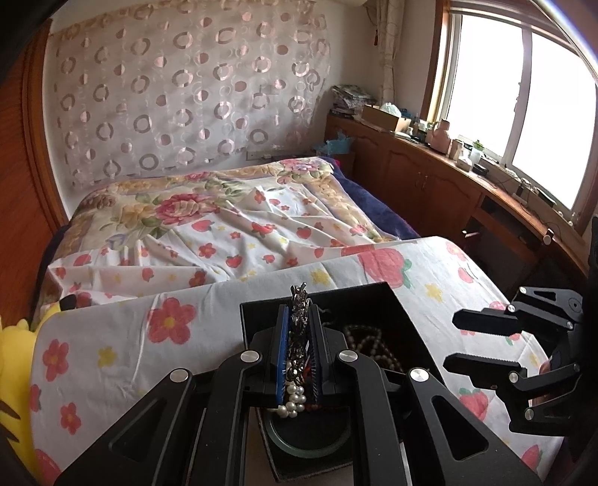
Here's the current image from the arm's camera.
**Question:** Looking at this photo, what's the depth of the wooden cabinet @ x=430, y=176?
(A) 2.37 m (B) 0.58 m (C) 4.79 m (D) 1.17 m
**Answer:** (D) 1.17 m

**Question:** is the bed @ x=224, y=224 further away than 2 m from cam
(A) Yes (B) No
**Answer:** (B) No

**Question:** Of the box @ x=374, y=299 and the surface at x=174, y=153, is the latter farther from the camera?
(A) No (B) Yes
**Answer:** (B) Yes

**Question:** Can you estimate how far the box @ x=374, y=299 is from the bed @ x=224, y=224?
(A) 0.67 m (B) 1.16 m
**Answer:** (A) 0.67 m

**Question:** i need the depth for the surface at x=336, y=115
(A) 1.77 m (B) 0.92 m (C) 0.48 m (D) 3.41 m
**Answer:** (A) 1.77 m

